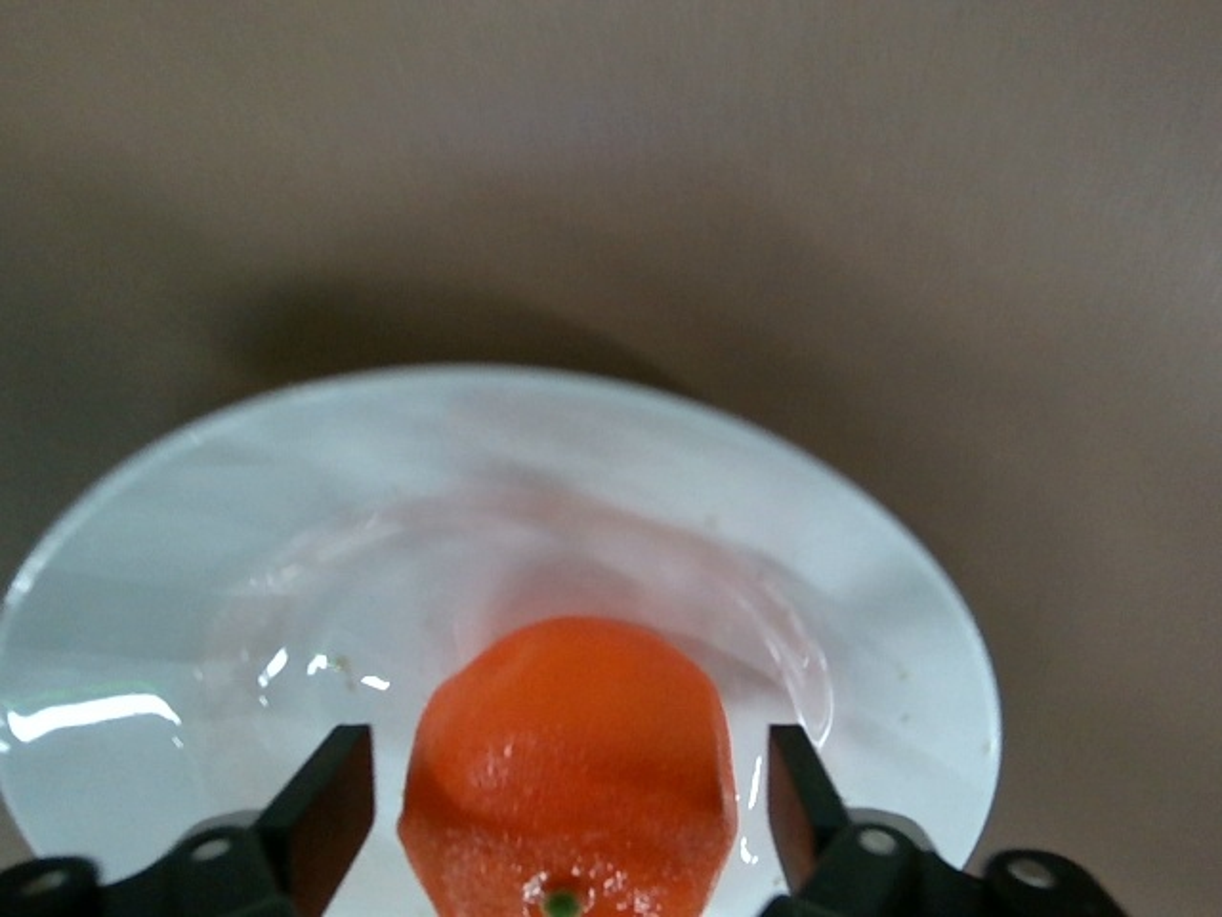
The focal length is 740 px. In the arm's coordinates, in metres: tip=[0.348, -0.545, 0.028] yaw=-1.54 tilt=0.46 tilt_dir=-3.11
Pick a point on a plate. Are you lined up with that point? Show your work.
Plate: pixel (231, 556)
Spot straight below the gripper: (575, 645)
Gap right in the image ≈ -0.070 m
Gap up in the image ≈ 0.043 m
Image right, in the arm's axes = (cos(yaw), sin(yaw)) = (cos(-1.54), sin(-1.54)) = (0.031, -1.000)
Image up, in the arm's axes = (-sin(yaw), cos(yaw)) = (1.000, 0.031)
Move = gap right × image right + gap up × image up = -0.070 × (0.031, -1.000) + 0.043 × (1.000, 0.031) = (0.041, 0.071) m
New position = tip + move = (0.348, -0.545) + (0.041, 0.071) = (0.389, -0.474) m
Length of the move = √(0.041² + 0.071²) = 0.082 m
Lined up (within 0.02 m)? 0.082 ≥ 0.02, so no
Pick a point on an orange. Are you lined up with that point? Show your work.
Orange: pixel (569, 767)
Spot straight below the gripper: (575, 645)
Gap right in the image ≈ 0.002 m
Gap up in the image ≈ 0.022 m (as if seen from straight overhead; perspective puts the point's pixel below the landing spot)
Image right, in the arm's axes = (cos(yaw), sin(yaw)) = (cos(-1.54), sin(-1.54)) = (0.031, -1.000)
Image up, in the arm's axes = (-sin(yaw), cos(yaw)) = (1.000, 0.031)
Move = gap right × image right + gap up × image up = 0.002 × (0.031, -1.000) + 0.022 × (1.000, 0.031) = (0.022, -0.001) m
New position = tip + move = (0.348, -0.545) + (0.022, -0.001) = (0.370, -0.546) m
Length of the move = √(0.022² + (-0.001)²) = 0.022 m
Lined up (within 0.02 m)? 0.022 ≥ 0.02, so no
